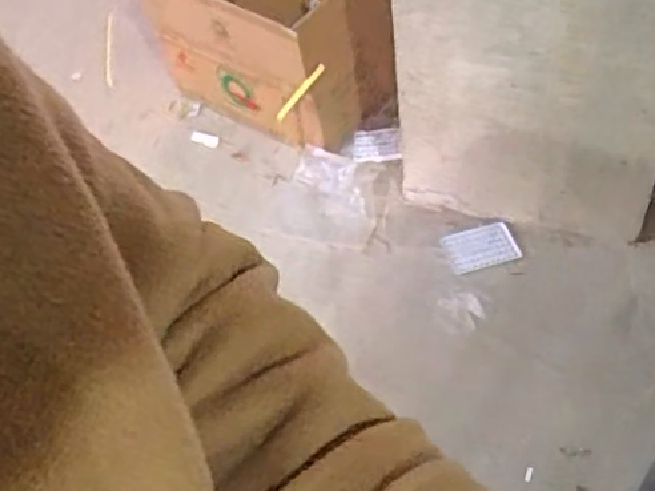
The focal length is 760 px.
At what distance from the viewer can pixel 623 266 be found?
50.36 inches

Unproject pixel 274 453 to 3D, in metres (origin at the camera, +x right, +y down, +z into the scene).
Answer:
(-0.019, 0.075, 0.273)

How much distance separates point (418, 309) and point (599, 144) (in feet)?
1.33

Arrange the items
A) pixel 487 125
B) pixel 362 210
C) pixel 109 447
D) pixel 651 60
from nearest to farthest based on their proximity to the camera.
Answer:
pixel 109 447
pixel 651 60
pixel 487 125
pixel 362 210

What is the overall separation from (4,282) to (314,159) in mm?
1323

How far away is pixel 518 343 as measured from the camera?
4.037 feet

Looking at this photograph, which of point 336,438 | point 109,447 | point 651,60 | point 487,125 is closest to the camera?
point 109,447

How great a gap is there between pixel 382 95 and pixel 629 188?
0.51 metres

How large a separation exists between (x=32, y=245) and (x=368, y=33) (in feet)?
4.31

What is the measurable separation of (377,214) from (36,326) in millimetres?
1235

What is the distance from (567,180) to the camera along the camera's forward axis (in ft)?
4.13

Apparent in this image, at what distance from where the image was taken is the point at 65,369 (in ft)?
0.61

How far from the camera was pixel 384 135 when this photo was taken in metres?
1.52

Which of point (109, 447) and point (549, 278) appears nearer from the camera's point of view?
point (109, 447)

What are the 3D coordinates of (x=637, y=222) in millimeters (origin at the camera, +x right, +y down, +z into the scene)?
(535, -42, 1259)

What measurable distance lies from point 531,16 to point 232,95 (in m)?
0.67

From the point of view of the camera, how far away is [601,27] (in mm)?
1035

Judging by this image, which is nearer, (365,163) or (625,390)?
(625,390)

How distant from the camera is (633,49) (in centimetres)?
105.2

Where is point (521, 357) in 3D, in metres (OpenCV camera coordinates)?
(0.320, 0.184, 1.214)

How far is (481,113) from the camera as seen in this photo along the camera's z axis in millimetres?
1203

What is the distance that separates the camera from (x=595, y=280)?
1.28m

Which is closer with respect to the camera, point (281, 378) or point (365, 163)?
point (281, 378)
